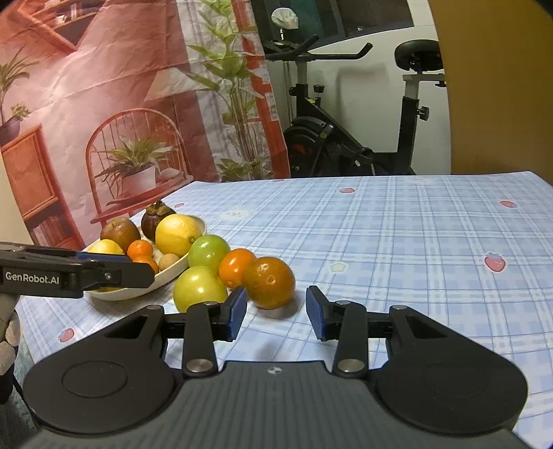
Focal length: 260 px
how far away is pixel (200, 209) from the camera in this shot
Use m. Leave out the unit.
0.48
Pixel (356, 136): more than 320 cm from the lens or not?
No.
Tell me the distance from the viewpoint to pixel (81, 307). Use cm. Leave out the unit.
26
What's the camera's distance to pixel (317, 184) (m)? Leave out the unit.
0.47
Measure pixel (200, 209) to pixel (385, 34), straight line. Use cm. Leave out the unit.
120
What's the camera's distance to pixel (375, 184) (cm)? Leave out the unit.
41
